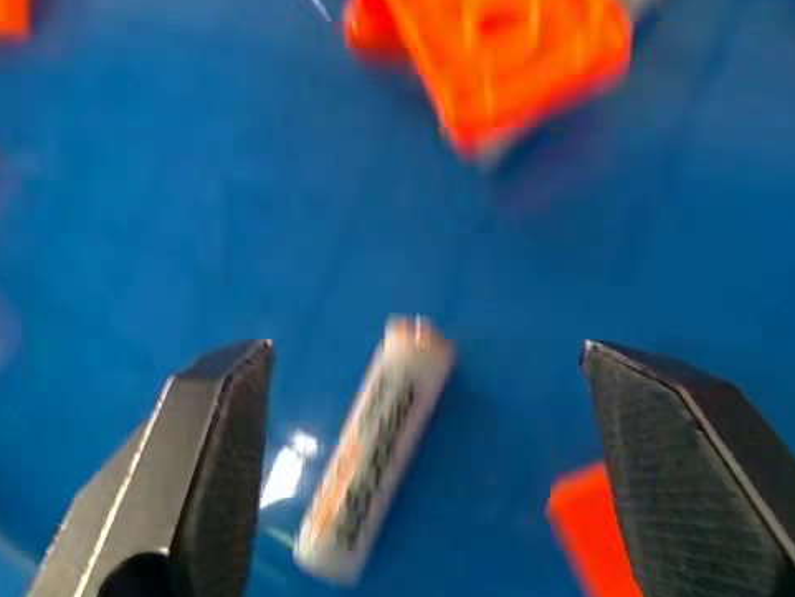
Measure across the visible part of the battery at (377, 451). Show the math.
Real span: about 1.5 cm
Opposite edges: (341, 435), (407, 464)
Span in the image = sqrt((407 - 341)^2 + (464 - 435)^2) = 72 px
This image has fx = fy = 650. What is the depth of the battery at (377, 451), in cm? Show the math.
Depth = focal length * real span / span in the image = 650 * 1.5 / 72 = 13.5 cm
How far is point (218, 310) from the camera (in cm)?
16.5
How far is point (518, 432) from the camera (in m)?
0.132
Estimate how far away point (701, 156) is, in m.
0.133
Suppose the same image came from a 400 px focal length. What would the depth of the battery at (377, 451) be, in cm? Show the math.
Depth = focal length * real span / span in the image = 400 * 1.5 / 72 = 8.3 cm
